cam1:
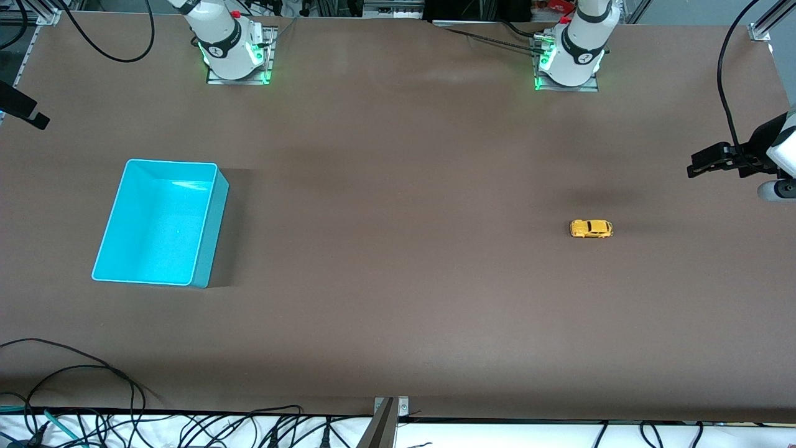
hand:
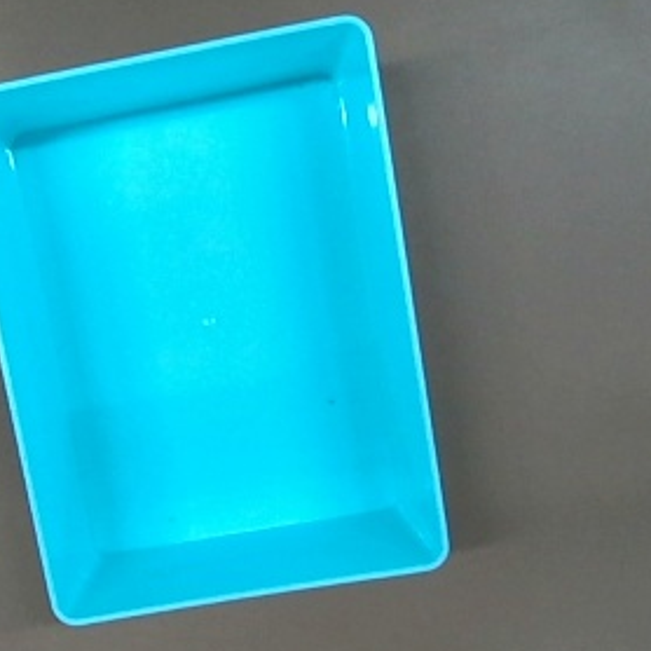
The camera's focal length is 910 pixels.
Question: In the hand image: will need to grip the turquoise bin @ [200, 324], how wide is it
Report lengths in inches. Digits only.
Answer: 9.5

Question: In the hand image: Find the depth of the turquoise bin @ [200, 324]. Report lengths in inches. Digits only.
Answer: 23.9

